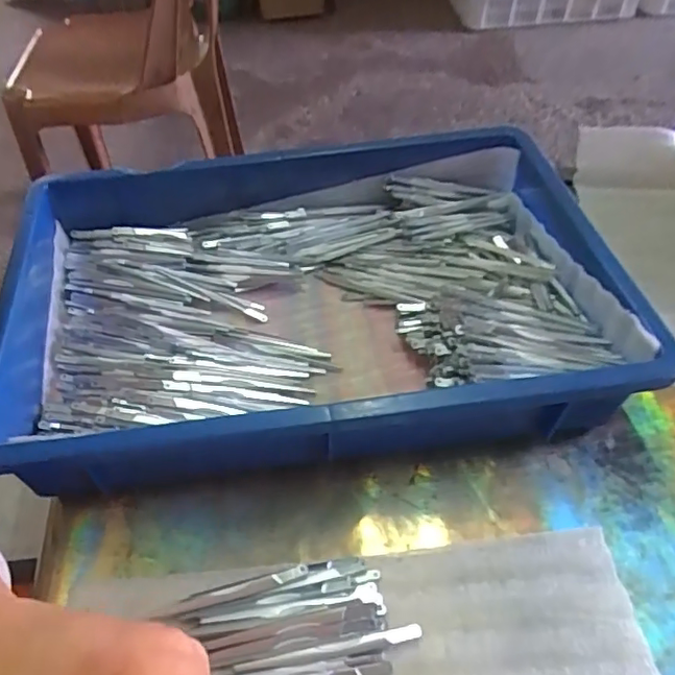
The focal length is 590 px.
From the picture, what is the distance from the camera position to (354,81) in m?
1.948

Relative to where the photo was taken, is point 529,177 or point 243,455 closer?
point 243,455

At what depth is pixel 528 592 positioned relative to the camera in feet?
1.117

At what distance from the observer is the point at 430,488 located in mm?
389

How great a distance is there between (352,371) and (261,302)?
104 millimetres

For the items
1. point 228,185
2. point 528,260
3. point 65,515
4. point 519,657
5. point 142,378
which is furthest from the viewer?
point 228,185

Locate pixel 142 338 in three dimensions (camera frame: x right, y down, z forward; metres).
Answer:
(-0.152, 0.001, 0.449)

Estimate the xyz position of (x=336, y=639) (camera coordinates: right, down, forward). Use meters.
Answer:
(-0.001, 0.166, 0.314)

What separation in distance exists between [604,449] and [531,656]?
0.509 ft

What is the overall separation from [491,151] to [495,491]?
1.002 feet

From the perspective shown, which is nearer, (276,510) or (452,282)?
(276,510)

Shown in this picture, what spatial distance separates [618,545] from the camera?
1.195 feet

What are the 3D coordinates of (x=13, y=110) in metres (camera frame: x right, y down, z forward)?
(-0.623, -0.435, 1.122)

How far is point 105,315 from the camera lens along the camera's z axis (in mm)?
466

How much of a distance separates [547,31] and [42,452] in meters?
2.367

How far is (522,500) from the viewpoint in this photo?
0.383m

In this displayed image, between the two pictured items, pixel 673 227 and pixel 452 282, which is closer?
pixel 452 282

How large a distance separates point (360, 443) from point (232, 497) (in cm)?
9.4

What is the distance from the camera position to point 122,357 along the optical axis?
0.439 meters

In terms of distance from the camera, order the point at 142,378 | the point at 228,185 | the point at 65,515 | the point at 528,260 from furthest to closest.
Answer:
the point at 228,185, the point at 528,260, the point at 142,378, the point at 65,515

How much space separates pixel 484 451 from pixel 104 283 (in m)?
0.328

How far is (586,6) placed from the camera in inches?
84.75

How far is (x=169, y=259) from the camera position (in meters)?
0.507
